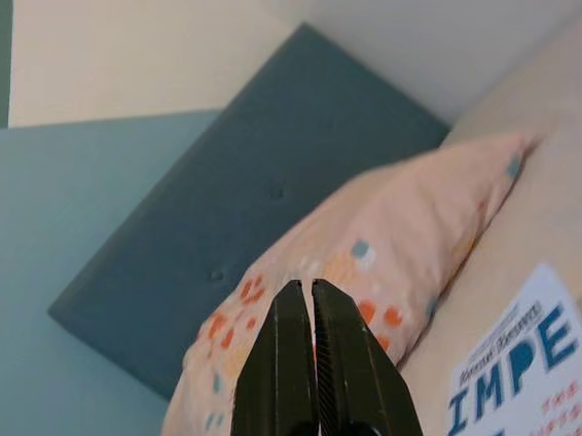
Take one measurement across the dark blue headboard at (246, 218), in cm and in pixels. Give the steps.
Real size ≈ 84.8 cm
Endpoints: (116, 363), (376, 77)
Apparent size = √((376 − 116)² + (363 − 77)²) = 387 px
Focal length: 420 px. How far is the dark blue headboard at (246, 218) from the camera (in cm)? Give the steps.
Distance = focal length × real size ÷ apparent size = 420 × 84.8 ÷ 387 = 92.0 cm
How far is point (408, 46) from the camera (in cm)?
90.8
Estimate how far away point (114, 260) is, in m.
0.798
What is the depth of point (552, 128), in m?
0.563
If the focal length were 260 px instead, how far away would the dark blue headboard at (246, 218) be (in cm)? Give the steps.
Distance = focal length × real size ÷ apparent size = 260 × 84.8 ÷ 387 = 57.0 cm
